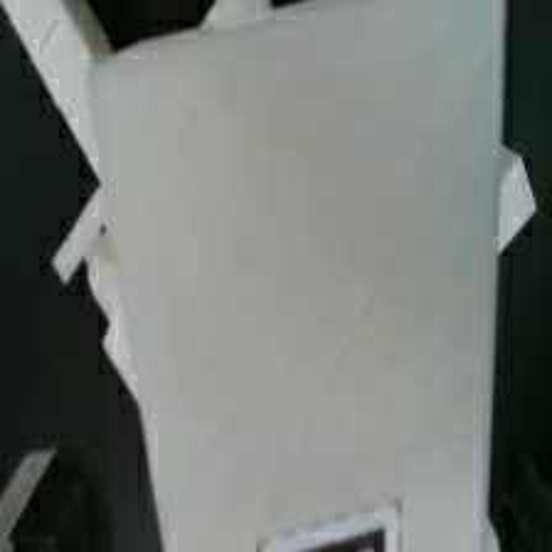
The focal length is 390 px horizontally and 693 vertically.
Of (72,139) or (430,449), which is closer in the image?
(430,449)

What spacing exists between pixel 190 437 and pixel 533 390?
0.932 feet

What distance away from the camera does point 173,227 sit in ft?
0.179

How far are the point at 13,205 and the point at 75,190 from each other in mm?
35

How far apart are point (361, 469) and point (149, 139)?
4.4 centimetres

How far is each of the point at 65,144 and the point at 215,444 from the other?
193 millimetres

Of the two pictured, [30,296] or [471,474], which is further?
[30,296]

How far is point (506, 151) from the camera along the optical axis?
21.3 cm

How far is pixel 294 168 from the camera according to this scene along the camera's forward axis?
0.178ft

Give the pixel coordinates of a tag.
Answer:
(346, 535)

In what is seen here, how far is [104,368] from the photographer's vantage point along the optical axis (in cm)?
24.2

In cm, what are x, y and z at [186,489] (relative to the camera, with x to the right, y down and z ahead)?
(-1.5, 2.0, 6.3)

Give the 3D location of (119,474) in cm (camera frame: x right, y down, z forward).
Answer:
(-10.6, 7.6, 25.9)

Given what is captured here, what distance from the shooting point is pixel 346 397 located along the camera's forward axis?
0.062 m

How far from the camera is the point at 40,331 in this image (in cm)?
23.4

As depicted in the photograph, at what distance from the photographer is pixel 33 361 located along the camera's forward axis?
238 millimetres

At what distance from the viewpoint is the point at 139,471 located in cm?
25.9

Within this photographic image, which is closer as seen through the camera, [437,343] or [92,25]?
[437,343]
